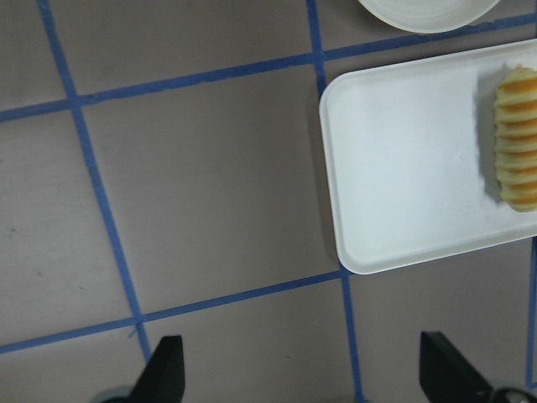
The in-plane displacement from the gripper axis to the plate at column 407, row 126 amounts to 5.2 inches to the right and 4.5 inches up.
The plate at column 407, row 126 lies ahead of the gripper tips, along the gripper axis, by 10.4 inches.
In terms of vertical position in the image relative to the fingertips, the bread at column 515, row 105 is further up.
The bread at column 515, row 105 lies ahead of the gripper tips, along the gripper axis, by 9.5 inches.
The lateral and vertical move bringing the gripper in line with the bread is 9.2 inches to the right and 5.3 inches up.
